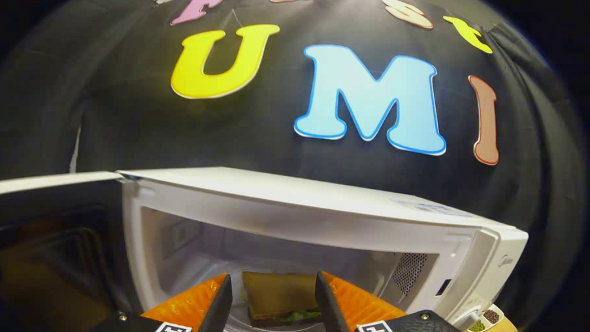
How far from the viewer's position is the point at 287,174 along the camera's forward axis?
45.6 centimetres

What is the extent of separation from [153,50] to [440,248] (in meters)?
0.901

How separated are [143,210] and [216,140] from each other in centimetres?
33.9

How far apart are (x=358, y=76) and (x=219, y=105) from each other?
338 mm

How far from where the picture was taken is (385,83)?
0.439 metres

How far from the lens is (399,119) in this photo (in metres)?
0.427

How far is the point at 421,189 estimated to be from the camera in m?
0.417

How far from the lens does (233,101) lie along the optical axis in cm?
47.6

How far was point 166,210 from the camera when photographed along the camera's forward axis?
147 millimetres

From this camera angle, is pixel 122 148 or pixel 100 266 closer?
pixel 100 266

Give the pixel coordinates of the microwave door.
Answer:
(41, 236)

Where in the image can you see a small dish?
[484, 321]

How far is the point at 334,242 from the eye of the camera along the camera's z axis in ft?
0.433

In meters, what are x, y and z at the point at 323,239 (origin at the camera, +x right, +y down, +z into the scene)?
(0.020, 0.055, 0.133)

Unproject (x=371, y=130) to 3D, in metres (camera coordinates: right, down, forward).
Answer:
(0.163, -0.090, 0.435)

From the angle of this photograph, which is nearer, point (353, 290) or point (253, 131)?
point (353, 290)

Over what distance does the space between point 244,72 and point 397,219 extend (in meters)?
0.500

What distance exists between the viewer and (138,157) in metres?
0.494

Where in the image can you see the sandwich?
(279, 295)

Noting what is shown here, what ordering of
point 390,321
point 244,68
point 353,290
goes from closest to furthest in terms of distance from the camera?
point 390,321 → point 353,290 → point 244,68
